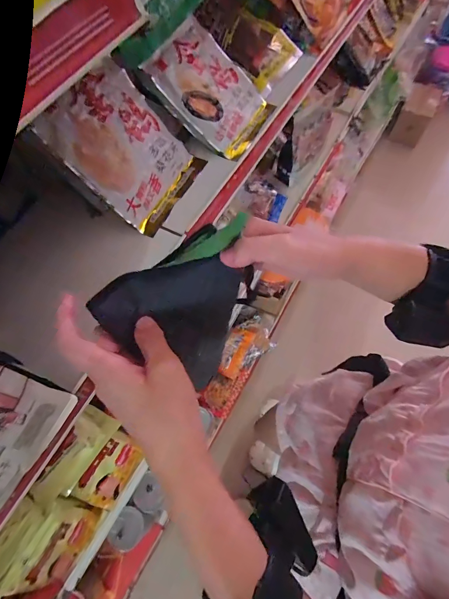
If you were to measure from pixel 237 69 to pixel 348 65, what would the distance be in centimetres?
73.7

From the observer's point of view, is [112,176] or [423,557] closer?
[423,557]

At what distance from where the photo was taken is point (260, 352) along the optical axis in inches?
46.14

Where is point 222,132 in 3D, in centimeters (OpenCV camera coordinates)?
(-0.4, -30.7, 59.7)

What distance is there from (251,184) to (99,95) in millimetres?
519

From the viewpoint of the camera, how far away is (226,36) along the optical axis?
0.661 m

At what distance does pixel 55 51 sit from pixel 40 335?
403 mm

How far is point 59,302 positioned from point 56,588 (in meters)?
0.535

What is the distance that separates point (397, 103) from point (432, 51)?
36.2cm

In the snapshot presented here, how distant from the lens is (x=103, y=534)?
67.3 cm

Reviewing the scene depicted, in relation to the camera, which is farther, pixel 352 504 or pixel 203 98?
pixel 203 98

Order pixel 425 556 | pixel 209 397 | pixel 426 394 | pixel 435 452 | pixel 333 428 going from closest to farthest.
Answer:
pixel 425 556 → pixel 435 452 → pixel 426 394 → pixel 333 428 → pixel 209 397

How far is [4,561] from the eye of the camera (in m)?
0.497

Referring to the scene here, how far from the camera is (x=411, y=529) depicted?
19.2 cm

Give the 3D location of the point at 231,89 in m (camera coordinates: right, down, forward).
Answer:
(0.014, -0.398, 0.618)

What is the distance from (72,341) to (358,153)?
5.521ft

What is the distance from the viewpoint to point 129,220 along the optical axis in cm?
52.4

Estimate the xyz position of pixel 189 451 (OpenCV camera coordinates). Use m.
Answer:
(-0.026, 0.112, 0.239)

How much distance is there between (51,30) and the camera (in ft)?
0.705

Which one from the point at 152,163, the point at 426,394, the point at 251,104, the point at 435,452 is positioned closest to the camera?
the point at 435,452

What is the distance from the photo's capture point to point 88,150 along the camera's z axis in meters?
0.478

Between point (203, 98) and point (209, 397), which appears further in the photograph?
point (209, 397)

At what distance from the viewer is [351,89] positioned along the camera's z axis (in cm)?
116.6
